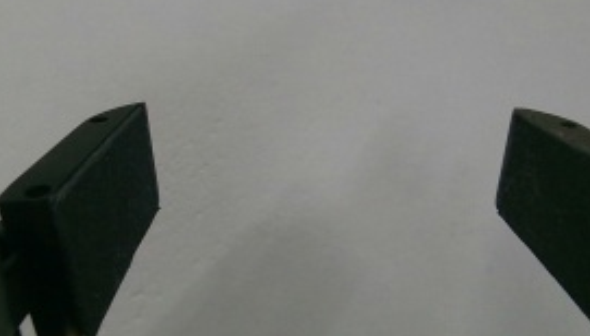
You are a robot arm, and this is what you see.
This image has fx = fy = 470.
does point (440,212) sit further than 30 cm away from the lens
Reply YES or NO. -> NO
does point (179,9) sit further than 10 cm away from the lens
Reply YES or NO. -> YES
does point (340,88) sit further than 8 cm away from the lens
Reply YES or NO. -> YES
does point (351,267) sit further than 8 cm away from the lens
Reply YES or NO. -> YES
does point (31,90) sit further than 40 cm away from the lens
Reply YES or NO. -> NO
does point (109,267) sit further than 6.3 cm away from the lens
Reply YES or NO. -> YES
